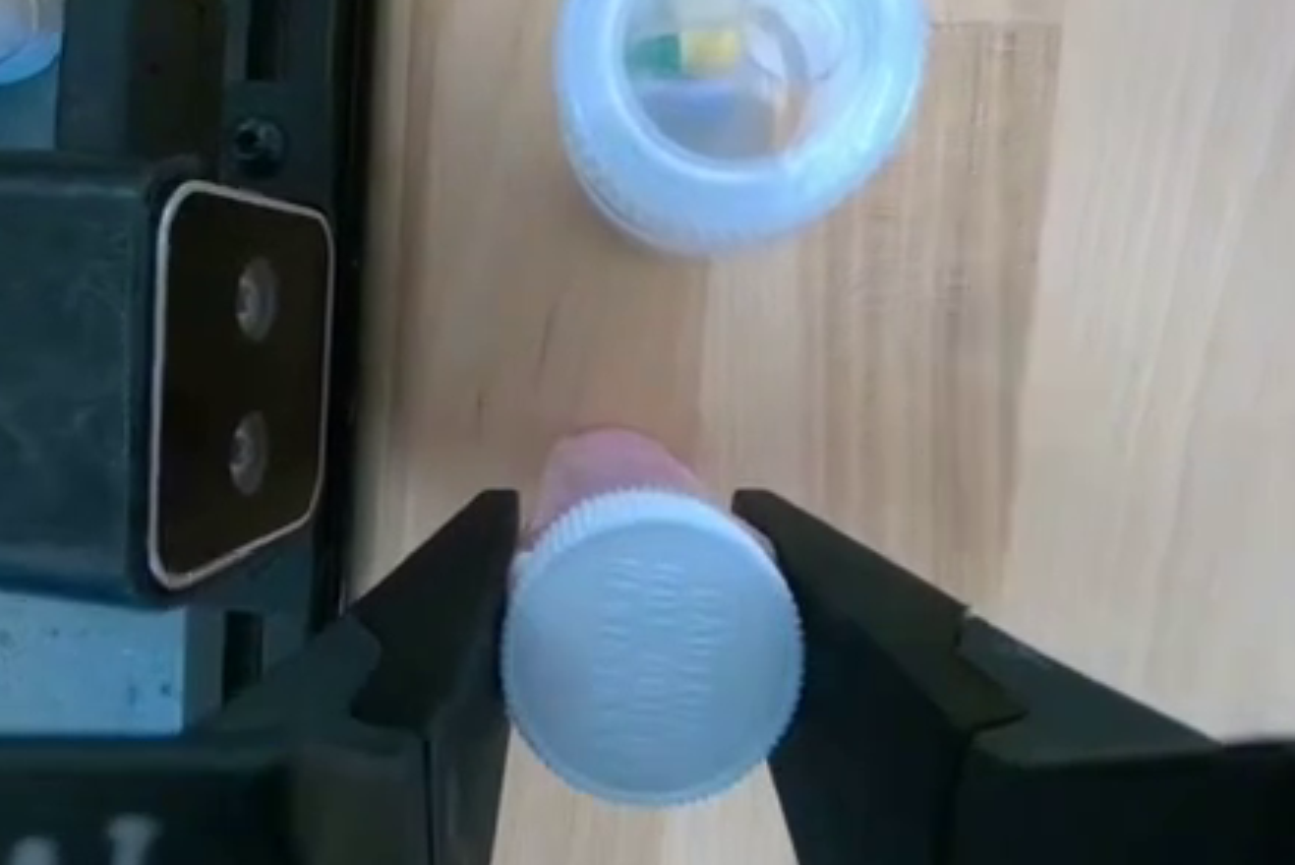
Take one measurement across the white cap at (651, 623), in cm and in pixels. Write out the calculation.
Physical size ≈ 2.6 cm
Edges: (651, 494), (651, 804)
Size in pixels = 804 − 494 = 310 px
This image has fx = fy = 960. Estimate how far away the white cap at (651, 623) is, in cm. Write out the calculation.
Depth = focal length × physical size ÷ size in pixels = 960 × 2.6 ÷ 310 = 8.1 cm
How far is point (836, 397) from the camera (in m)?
0.140
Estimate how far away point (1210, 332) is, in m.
0.134
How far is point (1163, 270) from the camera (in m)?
0.134
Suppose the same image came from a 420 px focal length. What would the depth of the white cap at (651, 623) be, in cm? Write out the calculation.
Depth = focal length × physical size ÷ size in pixels = 420 × 2.6 ÷ 310 = 3.5 cm
